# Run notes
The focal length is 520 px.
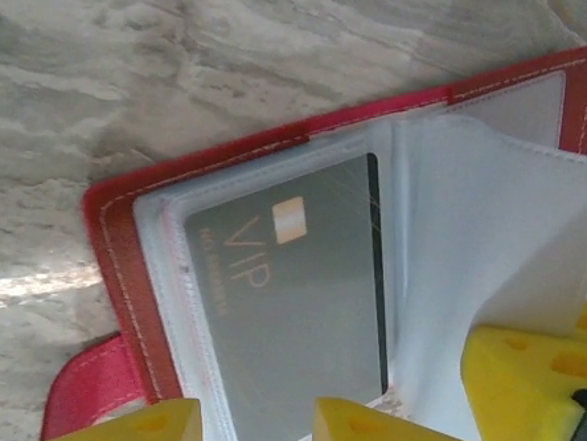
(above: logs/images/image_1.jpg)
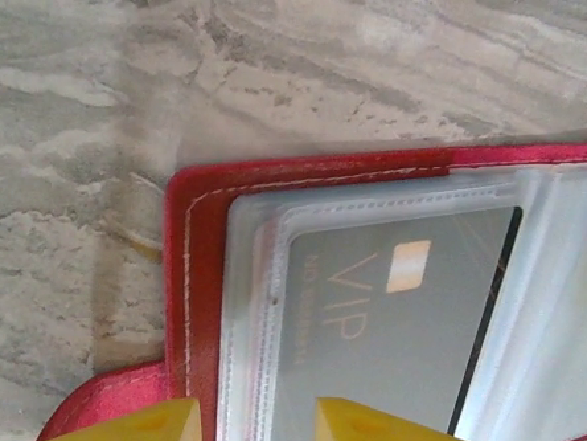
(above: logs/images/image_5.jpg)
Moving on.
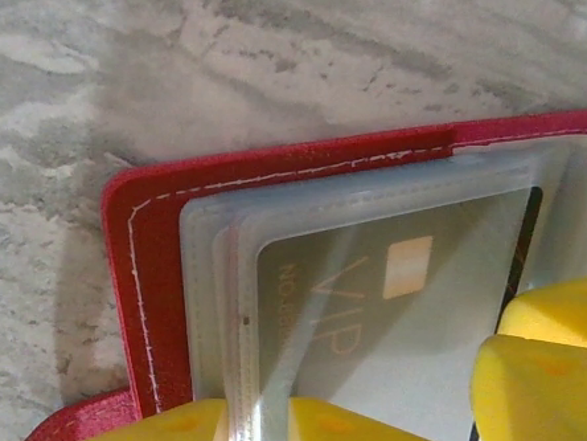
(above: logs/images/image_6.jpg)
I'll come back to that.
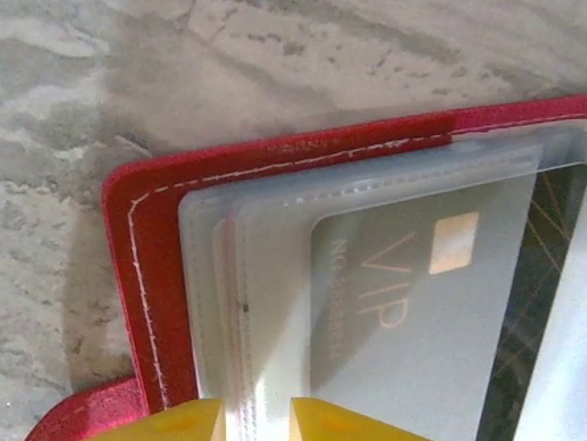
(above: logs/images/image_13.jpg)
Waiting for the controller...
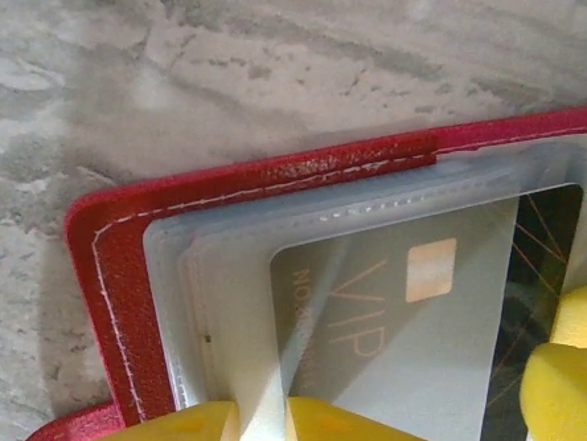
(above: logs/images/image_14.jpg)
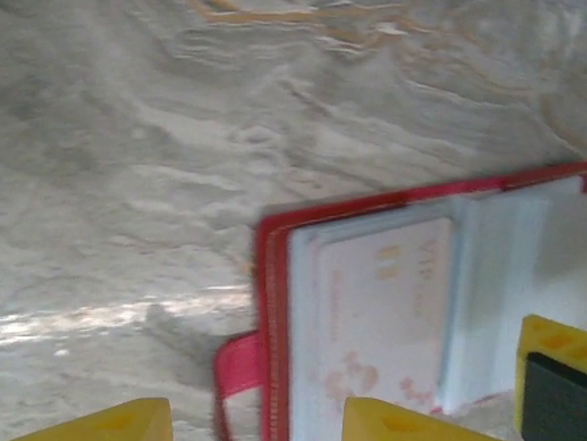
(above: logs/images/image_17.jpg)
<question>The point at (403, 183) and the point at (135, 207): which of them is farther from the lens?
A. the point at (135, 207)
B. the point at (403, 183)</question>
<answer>B</answer>
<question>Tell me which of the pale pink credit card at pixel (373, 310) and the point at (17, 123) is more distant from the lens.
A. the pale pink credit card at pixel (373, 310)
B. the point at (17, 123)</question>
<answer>A</answer>
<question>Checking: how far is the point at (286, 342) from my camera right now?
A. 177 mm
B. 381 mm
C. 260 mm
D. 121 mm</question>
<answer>A</answer>
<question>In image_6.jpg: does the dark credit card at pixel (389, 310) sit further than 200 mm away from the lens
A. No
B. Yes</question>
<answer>A</answer>
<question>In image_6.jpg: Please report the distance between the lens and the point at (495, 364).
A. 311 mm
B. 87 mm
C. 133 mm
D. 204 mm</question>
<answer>B</answer>
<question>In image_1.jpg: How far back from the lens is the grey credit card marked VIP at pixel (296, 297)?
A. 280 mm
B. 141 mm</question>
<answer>B</answer>
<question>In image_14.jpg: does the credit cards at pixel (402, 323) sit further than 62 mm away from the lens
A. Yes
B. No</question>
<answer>A</answer>
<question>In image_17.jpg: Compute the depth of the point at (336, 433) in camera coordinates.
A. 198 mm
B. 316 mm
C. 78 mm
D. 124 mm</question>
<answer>A</answer>
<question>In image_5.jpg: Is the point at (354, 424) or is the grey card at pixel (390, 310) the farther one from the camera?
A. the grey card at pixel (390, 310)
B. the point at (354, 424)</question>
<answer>A</answer>
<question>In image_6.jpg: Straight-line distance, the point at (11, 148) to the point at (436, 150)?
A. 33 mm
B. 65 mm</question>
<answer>B</answer>
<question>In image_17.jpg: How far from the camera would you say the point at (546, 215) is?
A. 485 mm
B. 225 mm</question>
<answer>B</answer>
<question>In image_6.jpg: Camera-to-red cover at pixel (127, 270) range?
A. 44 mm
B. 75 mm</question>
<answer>B</answer>
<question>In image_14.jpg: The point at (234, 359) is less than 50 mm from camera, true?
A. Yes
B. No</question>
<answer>B</answer>
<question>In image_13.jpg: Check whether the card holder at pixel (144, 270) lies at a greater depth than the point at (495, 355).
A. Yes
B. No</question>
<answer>B</answer>
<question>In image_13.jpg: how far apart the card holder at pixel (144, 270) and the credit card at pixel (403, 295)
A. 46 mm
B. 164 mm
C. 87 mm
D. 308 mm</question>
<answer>A</answer>
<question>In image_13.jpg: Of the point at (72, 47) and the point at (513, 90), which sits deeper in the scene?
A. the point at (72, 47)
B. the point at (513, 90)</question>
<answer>B</answer>
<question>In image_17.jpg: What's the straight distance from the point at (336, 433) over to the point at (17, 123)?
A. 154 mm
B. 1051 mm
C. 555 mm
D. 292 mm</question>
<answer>A</answer>
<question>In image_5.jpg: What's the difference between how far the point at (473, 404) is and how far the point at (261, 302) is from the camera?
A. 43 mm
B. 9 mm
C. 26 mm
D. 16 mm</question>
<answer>A</answer>
